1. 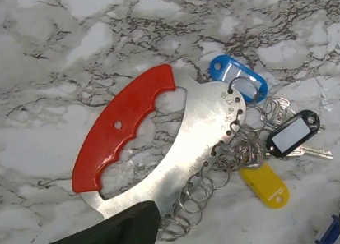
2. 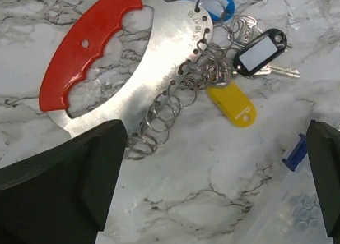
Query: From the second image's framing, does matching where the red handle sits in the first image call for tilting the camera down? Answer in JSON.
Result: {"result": "no"}
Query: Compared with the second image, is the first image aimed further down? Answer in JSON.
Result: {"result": "no"}
